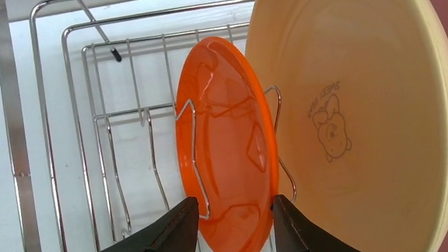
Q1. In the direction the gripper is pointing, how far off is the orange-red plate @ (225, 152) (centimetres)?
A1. About 6.6 centimeters.

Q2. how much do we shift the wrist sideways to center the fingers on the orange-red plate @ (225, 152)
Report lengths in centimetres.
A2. Left: 0.9 centimeters.

